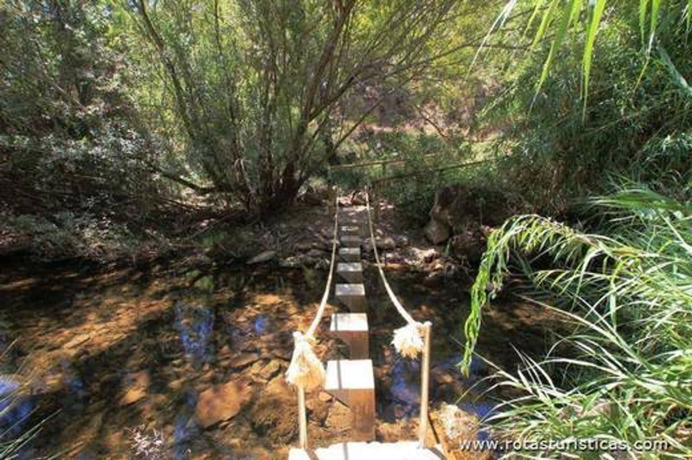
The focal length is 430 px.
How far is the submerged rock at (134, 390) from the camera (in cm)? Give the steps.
Endpoints: (134, 372), (134, 403)
True size ≈ 22.1 cm
Size in pixels = 403 - 372 = 31 px
Distance from the camera = focal length * true size / size in pixels = 430 * 22.1 / 31 = 306.5 cm
